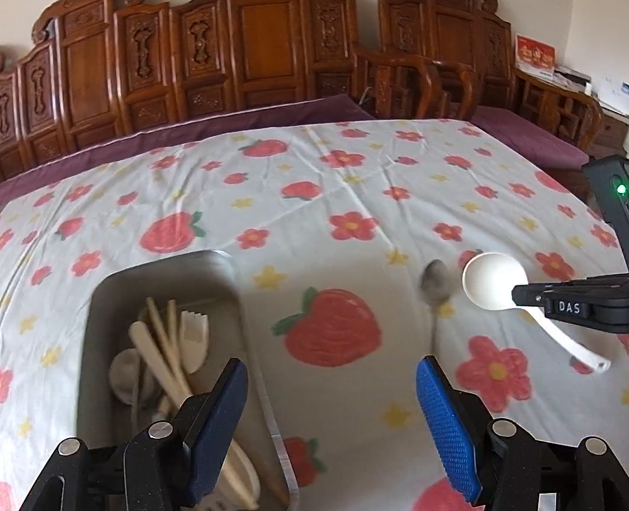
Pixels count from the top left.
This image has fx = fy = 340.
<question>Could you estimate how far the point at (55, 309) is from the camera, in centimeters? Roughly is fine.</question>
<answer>28 cm.</answer>
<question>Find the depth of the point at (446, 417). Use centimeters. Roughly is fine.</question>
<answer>About 8 cm from the camera.</answer>
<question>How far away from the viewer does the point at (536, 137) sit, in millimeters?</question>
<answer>Close to 957 mm.</answer>
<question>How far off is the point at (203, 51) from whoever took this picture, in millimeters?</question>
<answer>The camera is 1017 mm from the point at (203, 51).</answer>
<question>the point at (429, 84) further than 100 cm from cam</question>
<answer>No.</answer>
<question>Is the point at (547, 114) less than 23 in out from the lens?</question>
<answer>No.</answer>
